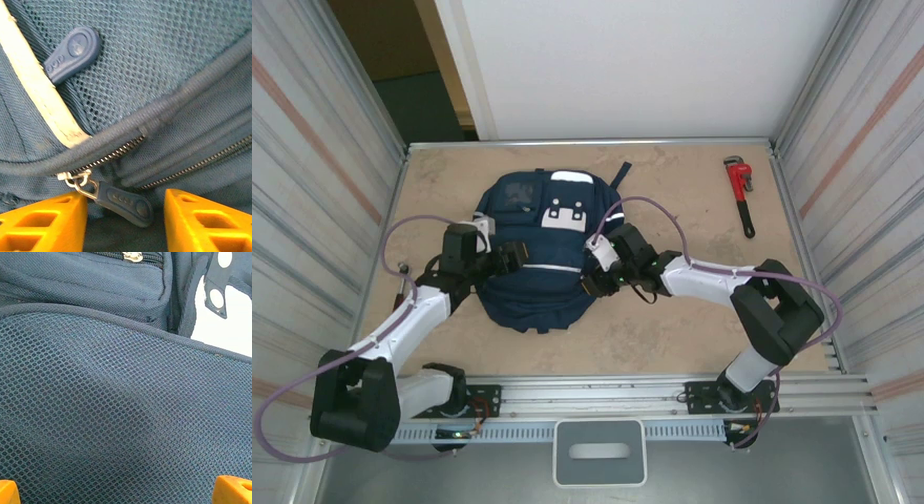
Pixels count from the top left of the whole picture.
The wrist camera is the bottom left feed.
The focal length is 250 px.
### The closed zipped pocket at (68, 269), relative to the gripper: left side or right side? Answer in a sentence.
Measured against the claw, the closed zipped pocket at (68, 269) lies left.

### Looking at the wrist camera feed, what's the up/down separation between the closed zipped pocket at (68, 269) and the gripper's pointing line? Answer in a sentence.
To bring the jaws onto the closed zipped pocket at (68, 269) vertically in the wrist view, the gripper should travel 0.075 m up.

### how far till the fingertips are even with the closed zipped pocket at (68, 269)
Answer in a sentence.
The along-axis distance from the fingertips to the closed zipped pocket at (68, 269) works out to 0.091 m.

